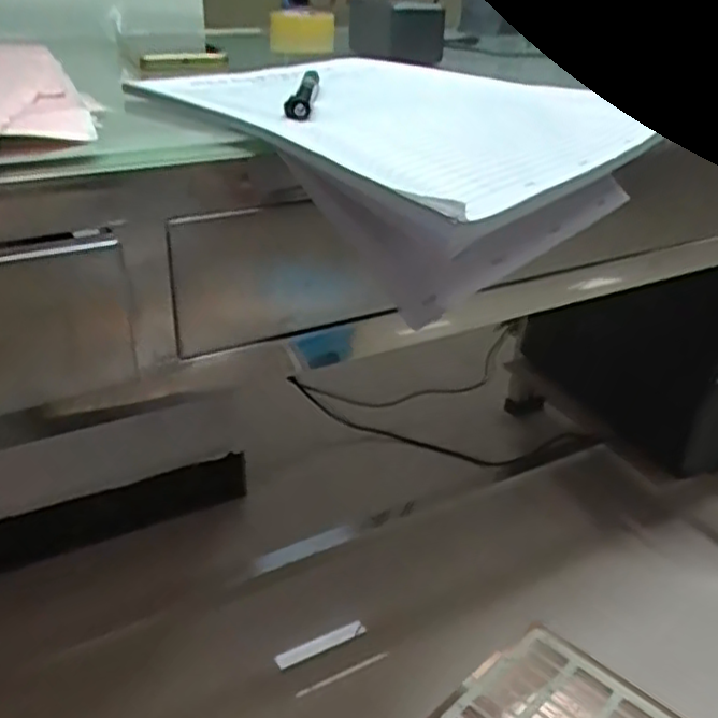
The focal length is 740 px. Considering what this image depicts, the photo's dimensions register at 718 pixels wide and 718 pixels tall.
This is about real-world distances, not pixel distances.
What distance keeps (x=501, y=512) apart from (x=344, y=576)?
275mm

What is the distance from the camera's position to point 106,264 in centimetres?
38.9

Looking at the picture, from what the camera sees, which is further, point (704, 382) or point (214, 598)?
point (704, 382)

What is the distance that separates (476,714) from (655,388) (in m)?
0.806

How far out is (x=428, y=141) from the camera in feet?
1.389

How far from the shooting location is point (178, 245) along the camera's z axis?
1.364ft

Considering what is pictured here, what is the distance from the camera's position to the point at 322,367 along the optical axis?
1.325 meters

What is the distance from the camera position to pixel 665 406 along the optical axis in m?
1.108

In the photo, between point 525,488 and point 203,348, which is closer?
point 203,348

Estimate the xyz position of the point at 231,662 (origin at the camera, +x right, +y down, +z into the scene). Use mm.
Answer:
(-161, 385, 942)

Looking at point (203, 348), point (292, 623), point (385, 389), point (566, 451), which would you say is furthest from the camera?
point (385, 389)

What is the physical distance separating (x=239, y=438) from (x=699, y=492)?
0.751 m

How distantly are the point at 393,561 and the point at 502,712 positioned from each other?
653 mm

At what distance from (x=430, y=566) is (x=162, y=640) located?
0.387m

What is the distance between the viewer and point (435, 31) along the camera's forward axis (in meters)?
0.684

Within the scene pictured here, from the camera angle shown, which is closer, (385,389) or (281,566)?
(281,566)

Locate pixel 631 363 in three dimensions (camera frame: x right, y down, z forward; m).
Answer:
(0.418, 0.007, 1.140)

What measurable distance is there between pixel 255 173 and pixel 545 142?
0.171 meters

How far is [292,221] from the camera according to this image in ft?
1.480

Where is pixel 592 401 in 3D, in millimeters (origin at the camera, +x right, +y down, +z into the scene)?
(375, 68, 1193)

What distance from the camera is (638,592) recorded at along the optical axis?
1.123m

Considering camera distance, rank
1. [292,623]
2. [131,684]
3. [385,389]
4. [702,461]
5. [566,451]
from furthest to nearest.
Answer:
[385,389]
[566,451]
[702,461]
[292,623]
[131,684]

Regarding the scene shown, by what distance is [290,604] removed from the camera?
99.1 centimetres
